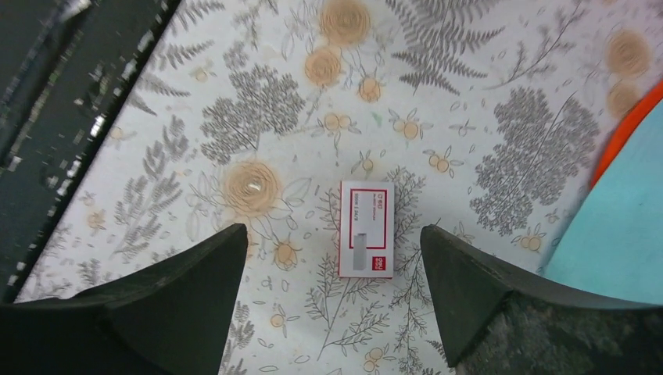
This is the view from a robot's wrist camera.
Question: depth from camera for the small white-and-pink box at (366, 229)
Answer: Close to 24.1 centimeters.

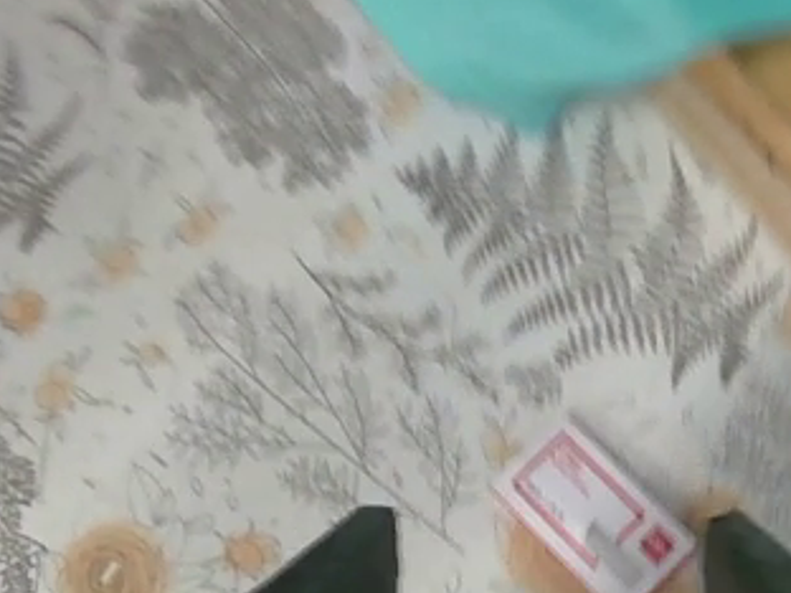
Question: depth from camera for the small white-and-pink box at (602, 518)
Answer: Close to 39.5 centimeters.

